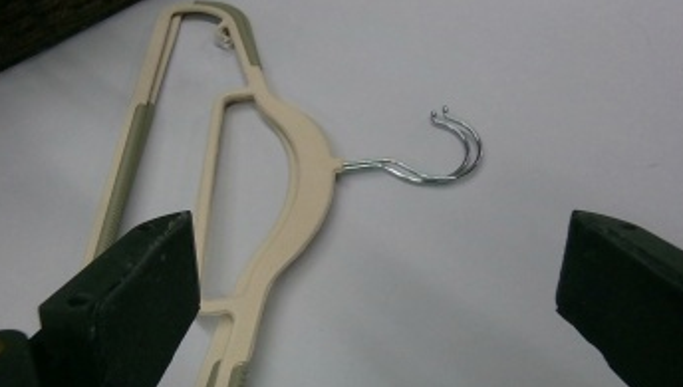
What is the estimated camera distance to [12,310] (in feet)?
0.682

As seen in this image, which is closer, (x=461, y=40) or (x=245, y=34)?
(x=461, y=40)

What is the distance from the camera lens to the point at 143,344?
72 mm

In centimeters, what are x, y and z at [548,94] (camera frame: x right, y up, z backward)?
(12.4, 5.9, -25.8)

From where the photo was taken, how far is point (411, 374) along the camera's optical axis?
0.169 meters

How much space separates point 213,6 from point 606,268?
0.364 m

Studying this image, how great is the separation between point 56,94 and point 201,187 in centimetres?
17.0

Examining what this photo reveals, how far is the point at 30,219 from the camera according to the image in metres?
0.244

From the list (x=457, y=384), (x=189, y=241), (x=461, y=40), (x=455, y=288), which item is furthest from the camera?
(x=461, y=40)

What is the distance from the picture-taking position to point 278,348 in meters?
0.182

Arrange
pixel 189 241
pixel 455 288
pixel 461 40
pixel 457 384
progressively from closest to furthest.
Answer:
pixel 189 241 → pixel 457 384 → pixel 455 288 → pixel 461 40

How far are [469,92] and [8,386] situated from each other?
26.1 cm

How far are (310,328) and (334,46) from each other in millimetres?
209

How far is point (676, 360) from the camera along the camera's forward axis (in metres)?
0.069

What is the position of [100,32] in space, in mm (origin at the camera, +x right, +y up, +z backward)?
(-206, 137, -368)

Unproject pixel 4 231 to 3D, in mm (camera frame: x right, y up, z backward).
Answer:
(-191, -21, -241)

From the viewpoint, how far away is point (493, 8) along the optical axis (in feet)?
1.048

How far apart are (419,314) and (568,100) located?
0.161 m

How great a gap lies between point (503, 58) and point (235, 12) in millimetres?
214

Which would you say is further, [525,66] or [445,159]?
[525,66]

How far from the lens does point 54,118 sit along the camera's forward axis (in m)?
0.302

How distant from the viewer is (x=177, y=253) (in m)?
0.086

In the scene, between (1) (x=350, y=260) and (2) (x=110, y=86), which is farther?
(2) (x=110, y=86)
